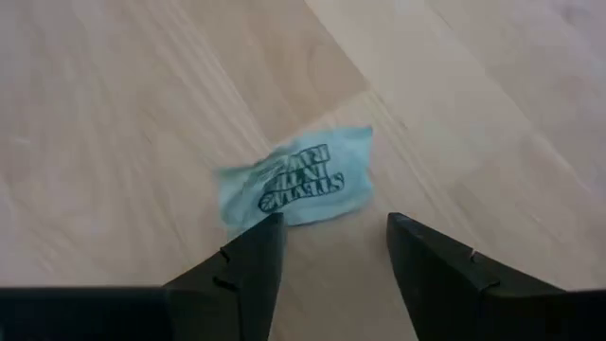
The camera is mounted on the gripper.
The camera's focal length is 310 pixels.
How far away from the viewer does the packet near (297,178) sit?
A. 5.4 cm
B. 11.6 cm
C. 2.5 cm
B

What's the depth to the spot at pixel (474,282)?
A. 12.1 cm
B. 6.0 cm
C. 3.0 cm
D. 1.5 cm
B

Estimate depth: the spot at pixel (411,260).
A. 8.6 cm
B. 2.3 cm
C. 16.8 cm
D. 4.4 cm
A

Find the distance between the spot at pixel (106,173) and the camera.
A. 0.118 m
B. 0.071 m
A

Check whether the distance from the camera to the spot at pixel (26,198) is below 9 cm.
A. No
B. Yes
A

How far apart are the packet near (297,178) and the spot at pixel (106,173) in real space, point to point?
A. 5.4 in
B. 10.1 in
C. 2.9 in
C

